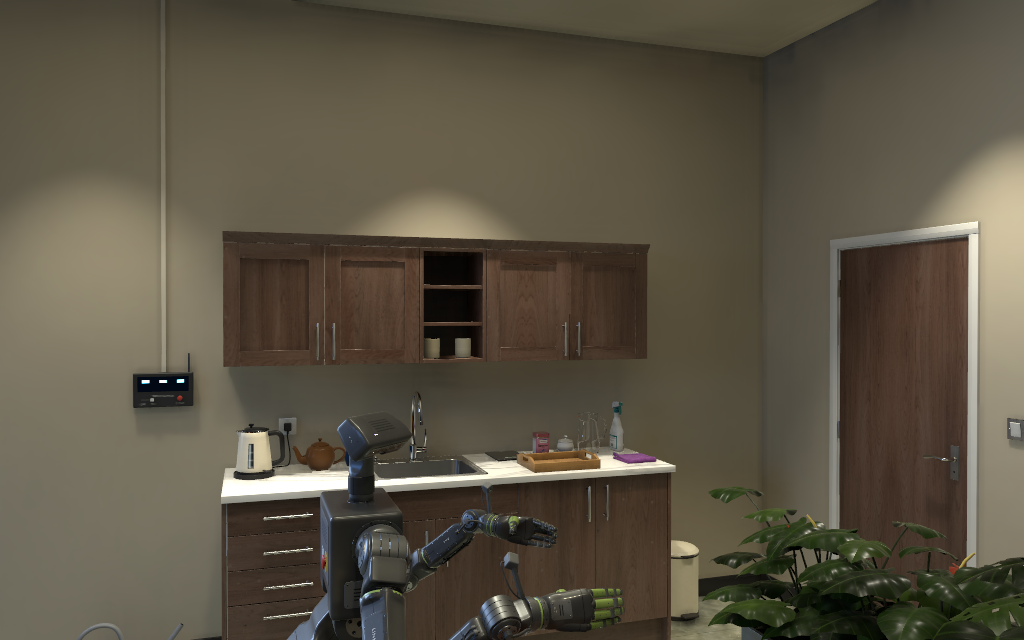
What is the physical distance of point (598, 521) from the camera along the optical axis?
3.820m

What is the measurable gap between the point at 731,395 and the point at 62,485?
139.54 inches

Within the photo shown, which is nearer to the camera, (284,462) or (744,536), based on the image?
(284,462)

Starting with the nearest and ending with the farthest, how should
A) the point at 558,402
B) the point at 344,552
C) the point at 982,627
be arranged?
the point at 982,627
the point at 344,552
the point at 558,402

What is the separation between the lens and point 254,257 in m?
3.551

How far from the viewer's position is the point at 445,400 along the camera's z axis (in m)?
4.174

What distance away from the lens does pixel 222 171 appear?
3.817 meters

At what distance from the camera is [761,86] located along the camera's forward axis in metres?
4.772

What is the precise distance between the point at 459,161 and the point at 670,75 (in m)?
1.378

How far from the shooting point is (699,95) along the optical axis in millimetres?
4639

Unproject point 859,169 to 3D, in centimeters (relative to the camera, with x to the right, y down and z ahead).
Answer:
(176.2, -76.3, 402.6)

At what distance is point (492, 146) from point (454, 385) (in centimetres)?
129.0

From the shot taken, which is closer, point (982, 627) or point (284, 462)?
point (982, 627)

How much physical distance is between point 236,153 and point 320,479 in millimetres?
1615

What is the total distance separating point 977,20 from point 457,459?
3.083 metres

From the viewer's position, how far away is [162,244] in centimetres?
372.4

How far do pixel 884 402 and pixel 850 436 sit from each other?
0.998ft

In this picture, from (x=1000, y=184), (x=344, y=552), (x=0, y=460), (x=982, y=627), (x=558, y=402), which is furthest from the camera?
(x=558, y=402)

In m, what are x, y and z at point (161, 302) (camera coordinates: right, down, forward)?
(-1.645, -0.082, 3.726)

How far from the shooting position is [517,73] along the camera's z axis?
428.4 cm

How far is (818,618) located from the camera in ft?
6.665

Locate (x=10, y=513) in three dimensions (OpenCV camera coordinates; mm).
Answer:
(-2242, 865, 3549)

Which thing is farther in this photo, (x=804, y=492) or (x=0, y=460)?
(x=804, y=492)
